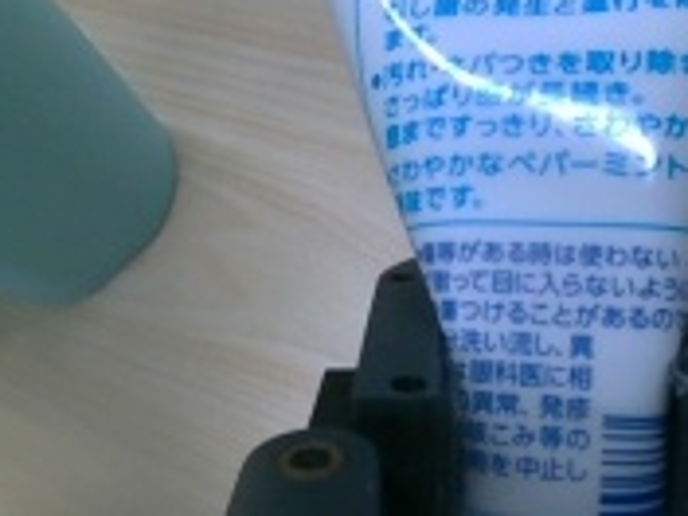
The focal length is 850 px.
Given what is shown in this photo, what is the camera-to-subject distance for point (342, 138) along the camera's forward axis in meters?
0.252

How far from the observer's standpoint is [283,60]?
0.278m

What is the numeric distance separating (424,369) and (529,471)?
0.013 meters

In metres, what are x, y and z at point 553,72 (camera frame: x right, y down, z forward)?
(0.018, -0.016, 0.071)

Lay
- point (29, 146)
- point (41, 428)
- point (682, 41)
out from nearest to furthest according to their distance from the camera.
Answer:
point (682, 41)
point (29, 146)
point (41, 428)

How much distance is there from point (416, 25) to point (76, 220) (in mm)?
186

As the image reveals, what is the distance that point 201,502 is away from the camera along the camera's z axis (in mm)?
220

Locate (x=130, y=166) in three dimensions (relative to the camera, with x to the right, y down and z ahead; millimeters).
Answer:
(-59, -26, 252)

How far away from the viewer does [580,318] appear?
6.8cm

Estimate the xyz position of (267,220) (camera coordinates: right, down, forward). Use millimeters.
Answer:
(-21, -11, 251)

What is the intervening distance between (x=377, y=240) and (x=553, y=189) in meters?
0.163

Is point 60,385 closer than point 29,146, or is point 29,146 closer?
point 29,146

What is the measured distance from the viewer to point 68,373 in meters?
0.258

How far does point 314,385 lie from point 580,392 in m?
0.156

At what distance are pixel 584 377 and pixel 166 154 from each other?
21.7 cm

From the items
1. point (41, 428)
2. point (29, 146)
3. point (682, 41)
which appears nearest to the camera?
point (682, 41)

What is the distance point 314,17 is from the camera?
0.920 feet

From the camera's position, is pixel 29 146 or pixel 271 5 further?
pixel 271 5

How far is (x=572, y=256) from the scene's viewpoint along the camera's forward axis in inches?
2.67

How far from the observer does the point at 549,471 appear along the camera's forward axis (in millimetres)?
70

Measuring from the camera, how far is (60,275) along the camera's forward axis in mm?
255

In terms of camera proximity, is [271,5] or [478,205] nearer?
[478,205]
